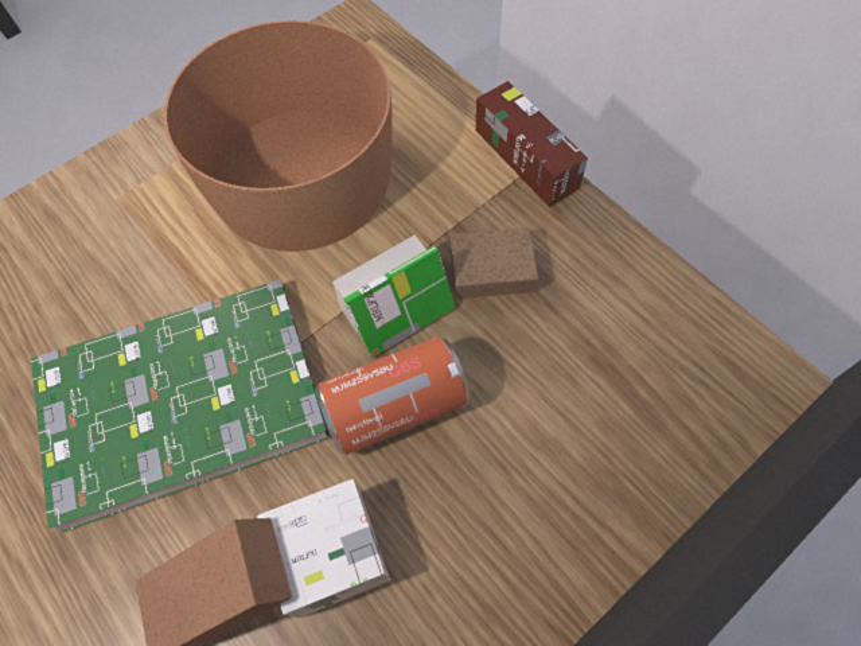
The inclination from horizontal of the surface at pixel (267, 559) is 58°.
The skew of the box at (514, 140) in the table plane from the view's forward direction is 32°.
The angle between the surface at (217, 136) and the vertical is 8°.
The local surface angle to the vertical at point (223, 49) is 1°.
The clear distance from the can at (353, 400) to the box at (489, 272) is 0.062 m.
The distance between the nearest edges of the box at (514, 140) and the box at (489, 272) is 0.048 m.
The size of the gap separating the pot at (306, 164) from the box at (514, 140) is 0.097 m.
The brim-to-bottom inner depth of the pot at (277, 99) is 0.112 m.
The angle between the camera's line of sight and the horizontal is 64°.
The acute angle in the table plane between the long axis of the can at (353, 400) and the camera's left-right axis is 23°.
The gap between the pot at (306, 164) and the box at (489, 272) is 0.086 m.
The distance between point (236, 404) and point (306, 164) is 0.287 m.
